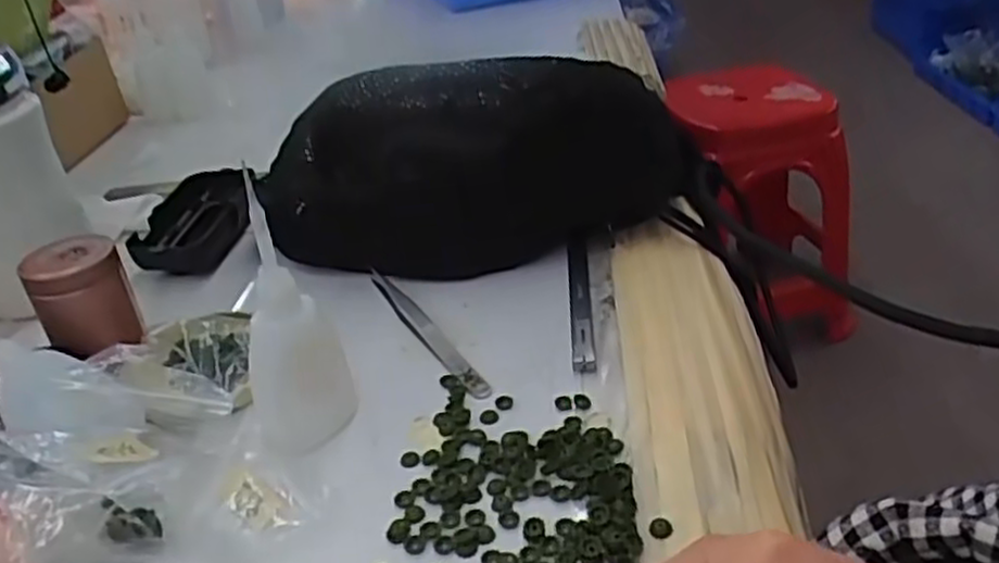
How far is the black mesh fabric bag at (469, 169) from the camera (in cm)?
48.2
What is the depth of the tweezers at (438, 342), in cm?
42.7
